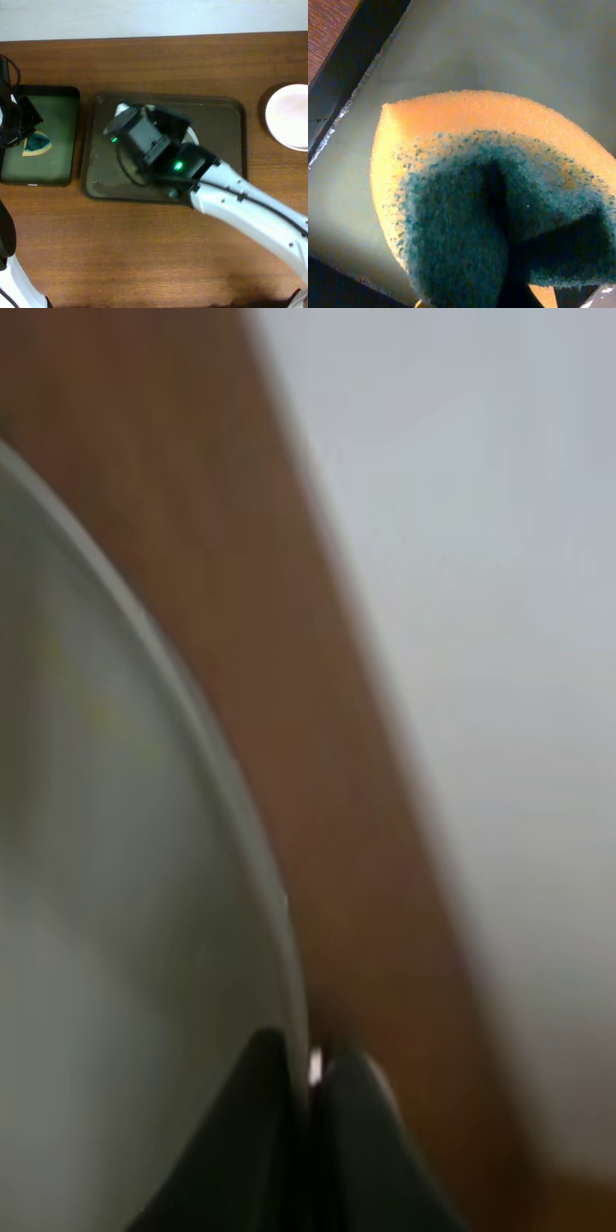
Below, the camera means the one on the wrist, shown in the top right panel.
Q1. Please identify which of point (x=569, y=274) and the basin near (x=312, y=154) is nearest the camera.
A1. Point (x=569, y=274).

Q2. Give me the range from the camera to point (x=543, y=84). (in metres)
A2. Roughly 0.17 metres.

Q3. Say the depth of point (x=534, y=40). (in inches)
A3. Roughly 6 inches.

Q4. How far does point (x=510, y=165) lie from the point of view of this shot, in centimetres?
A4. Roughly 7 centimetres.

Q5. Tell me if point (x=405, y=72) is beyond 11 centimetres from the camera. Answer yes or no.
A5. Yes.

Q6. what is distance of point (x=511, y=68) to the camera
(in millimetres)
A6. Roughly 164 millimetres.

